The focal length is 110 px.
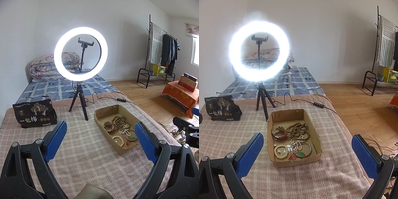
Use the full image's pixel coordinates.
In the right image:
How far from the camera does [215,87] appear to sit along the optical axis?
803mm

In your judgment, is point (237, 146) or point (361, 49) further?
point (361, 49)

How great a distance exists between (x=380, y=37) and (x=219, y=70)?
233.3 centimetres

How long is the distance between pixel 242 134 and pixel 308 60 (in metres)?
1.598

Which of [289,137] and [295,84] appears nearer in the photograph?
[289,137]

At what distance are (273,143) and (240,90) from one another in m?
0.731

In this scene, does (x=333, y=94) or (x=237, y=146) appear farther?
(x=333, y=94)

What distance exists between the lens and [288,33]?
146.5 cm

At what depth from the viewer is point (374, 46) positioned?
1.593m

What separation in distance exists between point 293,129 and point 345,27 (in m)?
1.919

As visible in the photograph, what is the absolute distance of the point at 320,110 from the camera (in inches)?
24.18

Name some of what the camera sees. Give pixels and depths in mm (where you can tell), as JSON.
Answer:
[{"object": "brown strap", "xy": [279, 133], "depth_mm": 445}, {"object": "green pendant", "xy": [301, 154], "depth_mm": 351}, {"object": "shallow cardboard box", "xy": [316, 136], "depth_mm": 372}, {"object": "cream bead bracelet", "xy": [280, 152]}]

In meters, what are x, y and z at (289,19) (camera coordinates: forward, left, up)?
(1.343, 0.167, 1.267)

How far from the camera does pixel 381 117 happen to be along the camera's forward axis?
101.7cm

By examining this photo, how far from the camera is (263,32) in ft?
1.188

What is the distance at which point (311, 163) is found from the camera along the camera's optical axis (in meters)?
0.321

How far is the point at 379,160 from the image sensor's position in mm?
53

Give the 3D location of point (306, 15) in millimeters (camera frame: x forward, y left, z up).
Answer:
(1320, -96, 1363)
